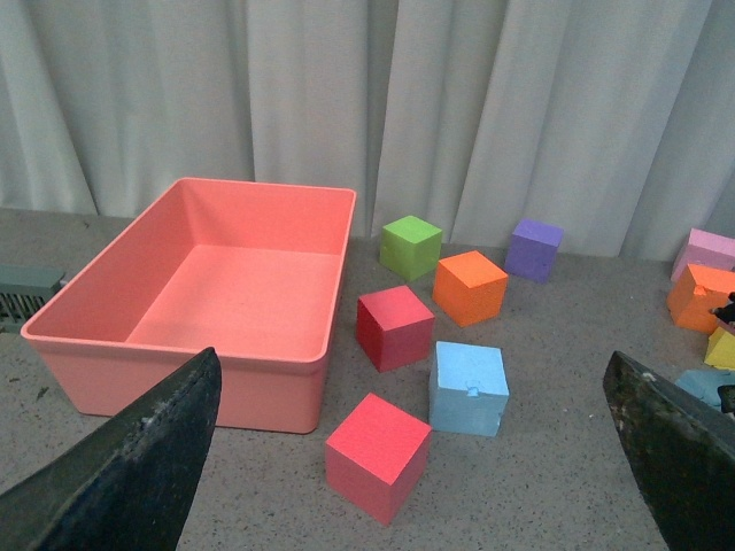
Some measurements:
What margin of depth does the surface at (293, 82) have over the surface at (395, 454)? The surface at (293, 82) sits 11.0in further back.
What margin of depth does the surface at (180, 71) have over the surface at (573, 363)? The surface at (180, 71) sits 3.6in further back.
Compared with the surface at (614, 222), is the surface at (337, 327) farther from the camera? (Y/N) N.
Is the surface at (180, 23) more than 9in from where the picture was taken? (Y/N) Y.
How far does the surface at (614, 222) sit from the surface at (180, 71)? Approximately 25.7in.
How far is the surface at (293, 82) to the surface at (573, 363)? I get 19.6in.
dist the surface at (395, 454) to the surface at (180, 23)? ~22.7in
